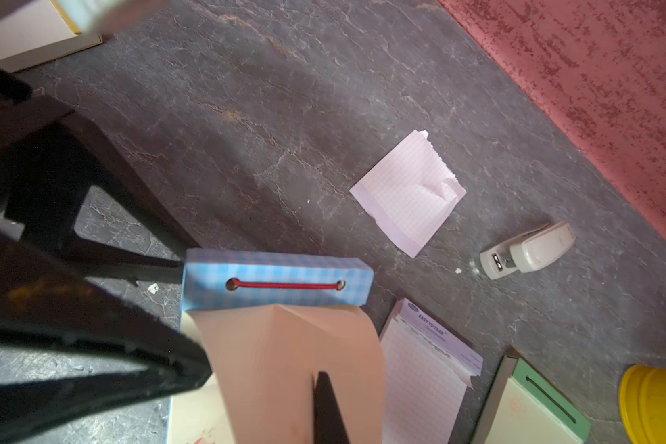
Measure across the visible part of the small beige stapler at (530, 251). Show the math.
True size ≈ 10.0 cm
Opposite edges: (484, 270), (574, 234)
Size in the image = √((574 − 484)² + (270 − 234)²) = 97 px
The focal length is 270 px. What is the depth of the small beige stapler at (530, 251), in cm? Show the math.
Depth = focal length × true size ÷ size in the image = 270 × 10.0 ÷ 97 = 27.8 cm
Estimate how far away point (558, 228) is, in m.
0.280
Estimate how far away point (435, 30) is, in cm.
36.9
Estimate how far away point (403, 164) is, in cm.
29.3
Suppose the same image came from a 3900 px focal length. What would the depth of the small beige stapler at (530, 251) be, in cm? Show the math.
Depth = focal length × true size ÷ size in the image = 3900 × 10.0 ÷ 97 = 402.1 cm
